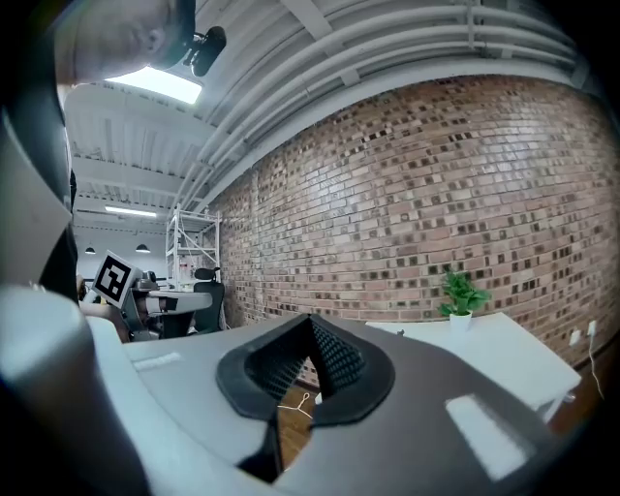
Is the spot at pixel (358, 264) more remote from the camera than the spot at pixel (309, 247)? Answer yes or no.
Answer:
no
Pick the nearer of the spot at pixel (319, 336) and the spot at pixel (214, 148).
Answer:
the spot at pixel (319, 336)
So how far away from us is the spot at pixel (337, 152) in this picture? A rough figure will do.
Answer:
969 millimeters
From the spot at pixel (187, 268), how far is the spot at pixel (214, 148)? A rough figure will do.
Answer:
1655 millimeters
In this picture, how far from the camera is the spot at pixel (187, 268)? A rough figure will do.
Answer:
1601 millimeters
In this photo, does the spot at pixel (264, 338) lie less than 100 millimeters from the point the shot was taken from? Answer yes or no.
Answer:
yes
